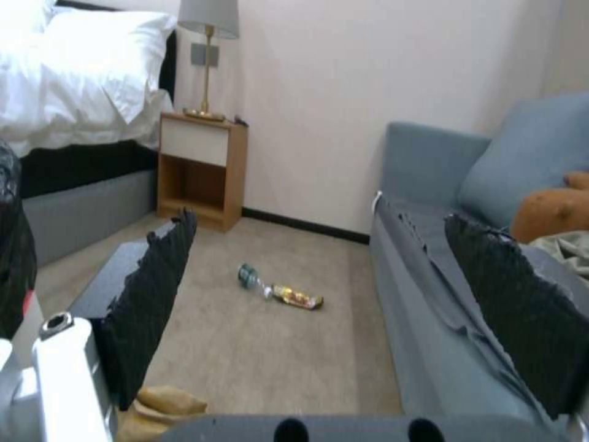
What's the camera depth reading for pixel 378,102? I need it in cm. Round it. Number only. -> 173
which one is more distant pixel 124,321 or pixel 399,223 -> pixel 399,223
Depth-wise, how much farther is pixel 269,92 than pixel 76,204? I need it in cm. Round it. Number only. -> 67
How far away from the viewer does pixel 518,333 sit? I need it in cm. Round it. Number only. -> 9
In this image, is pixel 210,255 over 250 cm away from the camera? Write 1 for yes and 0 for no. -> 0
Work out how far pixel 210,255 is from pixel 269,92. I need it in cm. Round it. Number only. -> 87
How long would a straight line from pixel 399,223 to pixel 378,102 be? I need it in cm. Round it. Number only. -> 90
